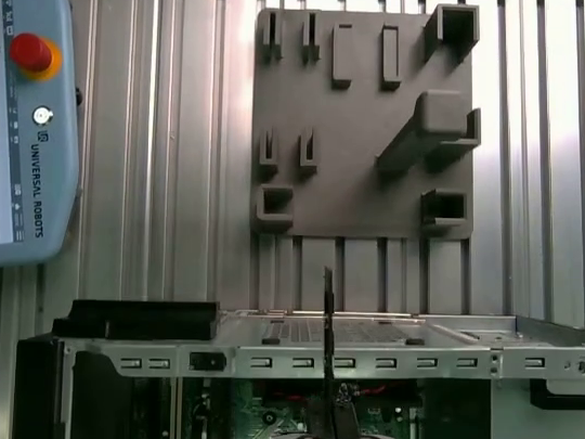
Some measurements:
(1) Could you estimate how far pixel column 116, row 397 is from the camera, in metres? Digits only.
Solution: 0.328
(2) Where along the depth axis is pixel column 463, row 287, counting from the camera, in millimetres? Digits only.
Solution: 396
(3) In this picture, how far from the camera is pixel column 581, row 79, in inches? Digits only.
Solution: 16.5
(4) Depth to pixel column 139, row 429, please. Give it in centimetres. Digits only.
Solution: 36.8
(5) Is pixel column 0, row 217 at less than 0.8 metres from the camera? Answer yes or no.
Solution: Yes.
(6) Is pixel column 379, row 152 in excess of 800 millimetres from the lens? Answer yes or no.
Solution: No.
